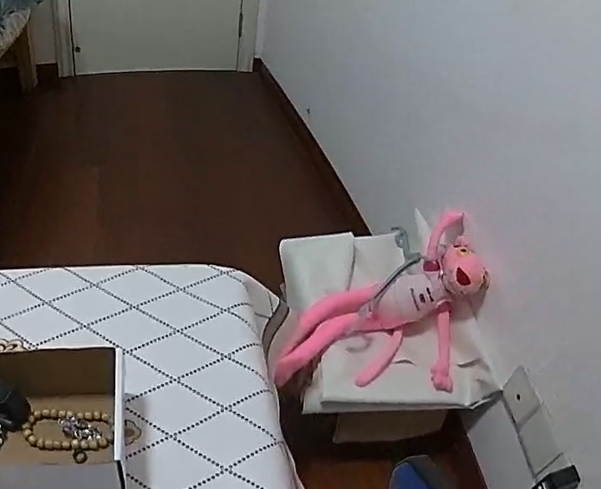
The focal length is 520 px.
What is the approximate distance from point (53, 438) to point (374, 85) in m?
1.134

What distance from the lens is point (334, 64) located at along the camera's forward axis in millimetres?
1525

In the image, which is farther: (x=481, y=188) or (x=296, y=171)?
(x=296, y=171)

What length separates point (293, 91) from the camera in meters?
1.953

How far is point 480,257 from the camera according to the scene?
36.01 inches

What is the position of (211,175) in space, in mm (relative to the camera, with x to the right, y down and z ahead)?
(-280, -224, 1632)

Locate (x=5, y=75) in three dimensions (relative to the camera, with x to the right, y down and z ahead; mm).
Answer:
(-1310, -837, 2031)

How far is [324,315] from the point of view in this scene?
0.924 meters

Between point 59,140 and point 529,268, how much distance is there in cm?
157.2

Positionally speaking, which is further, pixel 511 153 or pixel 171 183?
pixel 171 183

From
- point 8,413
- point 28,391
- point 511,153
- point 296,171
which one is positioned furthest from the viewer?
point 296,171

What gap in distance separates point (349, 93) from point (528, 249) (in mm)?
812

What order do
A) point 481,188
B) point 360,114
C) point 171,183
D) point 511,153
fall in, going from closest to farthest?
point 511,153
point 481,188
point 360,114
point 171,183

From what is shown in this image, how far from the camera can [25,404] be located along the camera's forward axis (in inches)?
16.12

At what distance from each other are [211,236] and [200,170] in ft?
1.141

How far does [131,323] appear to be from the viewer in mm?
546

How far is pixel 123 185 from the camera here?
1511 millimetres

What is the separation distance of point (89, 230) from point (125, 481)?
1.044m

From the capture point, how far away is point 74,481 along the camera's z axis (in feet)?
1.156

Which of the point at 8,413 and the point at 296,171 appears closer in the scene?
the point at 8,413

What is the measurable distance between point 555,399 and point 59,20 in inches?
89.78

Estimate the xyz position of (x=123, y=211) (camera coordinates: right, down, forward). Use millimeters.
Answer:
(-501, -102, 1413)

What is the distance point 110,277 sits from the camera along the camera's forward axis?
1.954 feet
